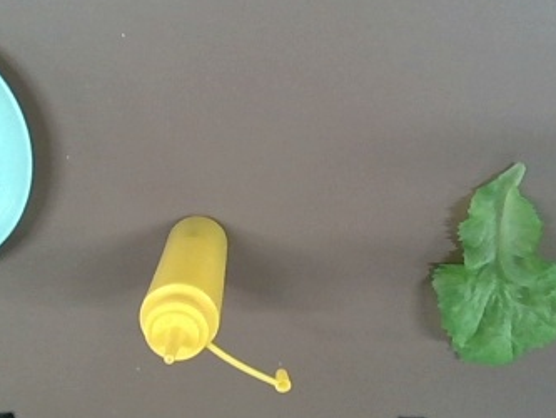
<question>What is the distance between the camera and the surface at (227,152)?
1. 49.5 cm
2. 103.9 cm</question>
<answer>1</answer>
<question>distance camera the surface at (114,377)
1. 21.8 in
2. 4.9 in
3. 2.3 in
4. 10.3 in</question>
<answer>1</answer>
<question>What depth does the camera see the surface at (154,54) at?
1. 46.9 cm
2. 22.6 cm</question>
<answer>1</answer>
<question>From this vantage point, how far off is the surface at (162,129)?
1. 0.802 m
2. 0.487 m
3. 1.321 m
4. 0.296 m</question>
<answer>2</answer>
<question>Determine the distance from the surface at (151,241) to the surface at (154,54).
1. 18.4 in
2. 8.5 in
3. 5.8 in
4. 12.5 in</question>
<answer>3</answer>
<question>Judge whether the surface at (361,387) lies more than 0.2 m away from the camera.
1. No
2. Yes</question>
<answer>2</answer>
